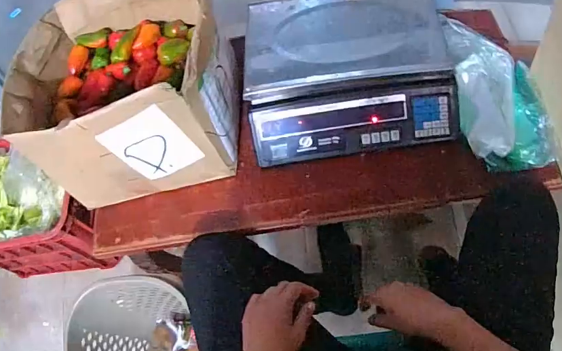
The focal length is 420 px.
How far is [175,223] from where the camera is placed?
714mm

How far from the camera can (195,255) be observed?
0.631 metres

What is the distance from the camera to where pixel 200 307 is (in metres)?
0.580

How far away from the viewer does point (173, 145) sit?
2.014 feet

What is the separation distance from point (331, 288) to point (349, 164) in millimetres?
374

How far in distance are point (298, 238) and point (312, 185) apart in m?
0.393

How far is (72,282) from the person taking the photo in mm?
1142

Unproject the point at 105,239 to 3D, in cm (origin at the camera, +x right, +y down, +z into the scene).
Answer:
(-33.2, 10.9, 72.6)

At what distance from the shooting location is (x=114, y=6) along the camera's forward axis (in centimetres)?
73.6

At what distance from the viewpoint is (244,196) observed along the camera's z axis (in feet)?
2.322

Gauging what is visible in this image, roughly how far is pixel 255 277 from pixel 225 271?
69mm

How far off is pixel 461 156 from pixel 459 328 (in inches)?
13.20

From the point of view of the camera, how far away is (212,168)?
692 mm

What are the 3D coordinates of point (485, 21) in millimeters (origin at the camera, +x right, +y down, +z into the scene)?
(421, -346, 779)

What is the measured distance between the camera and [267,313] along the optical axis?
508 mm

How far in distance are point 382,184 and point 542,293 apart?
0.313 metres

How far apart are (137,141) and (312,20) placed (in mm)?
367

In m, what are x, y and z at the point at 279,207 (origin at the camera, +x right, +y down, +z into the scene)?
(-0.002, 0.053, 0.691)
